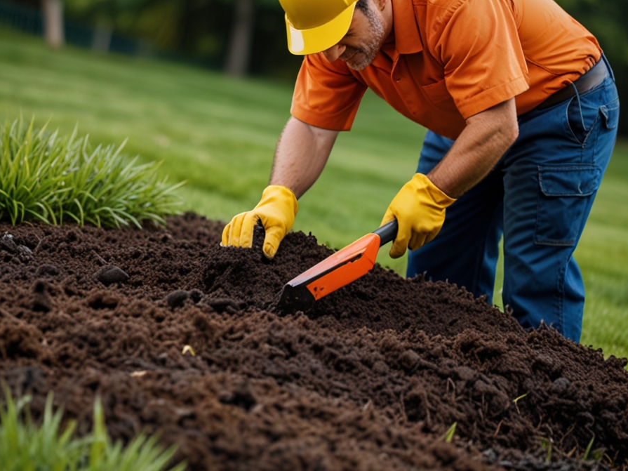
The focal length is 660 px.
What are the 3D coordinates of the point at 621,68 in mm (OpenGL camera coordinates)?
(16326, 8876, -35427)

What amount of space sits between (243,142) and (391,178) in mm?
2479

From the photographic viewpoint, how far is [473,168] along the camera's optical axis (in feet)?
9.39

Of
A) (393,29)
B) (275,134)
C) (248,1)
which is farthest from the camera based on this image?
(248,1)

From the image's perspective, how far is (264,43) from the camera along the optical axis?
38.5 meters

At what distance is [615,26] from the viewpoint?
34.0m

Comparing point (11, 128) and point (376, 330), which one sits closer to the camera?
point (376, 330)

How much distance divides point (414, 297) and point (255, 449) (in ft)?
4.98

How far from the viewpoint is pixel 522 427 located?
2.29 meters

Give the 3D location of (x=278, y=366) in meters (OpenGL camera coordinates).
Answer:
(-0.12, -0.43, -2.17)

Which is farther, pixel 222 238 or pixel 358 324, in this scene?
pixel 222 238

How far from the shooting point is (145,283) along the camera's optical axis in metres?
2.88

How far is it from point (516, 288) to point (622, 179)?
18921 millimetres

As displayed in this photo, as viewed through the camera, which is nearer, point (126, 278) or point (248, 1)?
point (126, 278)

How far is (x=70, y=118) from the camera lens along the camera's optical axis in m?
8.46

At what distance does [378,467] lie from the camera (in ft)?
5.61

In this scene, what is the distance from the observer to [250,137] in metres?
11.2

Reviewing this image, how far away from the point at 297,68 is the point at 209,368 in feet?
128

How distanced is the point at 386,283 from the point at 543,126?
107 cm

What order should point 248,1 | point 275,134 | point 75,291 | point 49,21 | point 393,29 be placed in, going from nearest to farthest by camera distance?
point 75,291 < point 393,29 < point 275,134 < point 49,21 < point 248,1

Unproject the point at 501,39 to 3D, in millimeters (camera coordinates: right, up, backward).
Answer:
(772, 807, -2736)

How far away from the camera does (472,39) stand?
2726mm

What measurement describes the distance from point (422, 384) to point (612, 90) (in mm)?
1991
